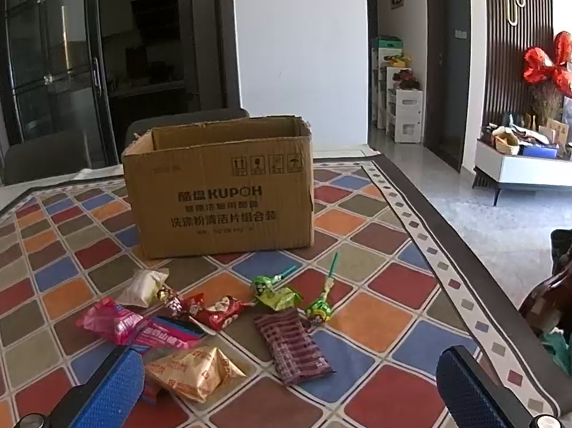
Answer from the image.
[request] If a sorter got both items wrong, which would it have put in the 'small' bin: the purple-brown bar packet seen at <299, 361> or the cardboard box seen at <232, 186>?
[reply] the cardboard box
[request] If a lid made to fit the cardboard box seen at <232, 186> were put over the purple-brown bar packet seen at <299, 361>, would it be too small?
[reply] no
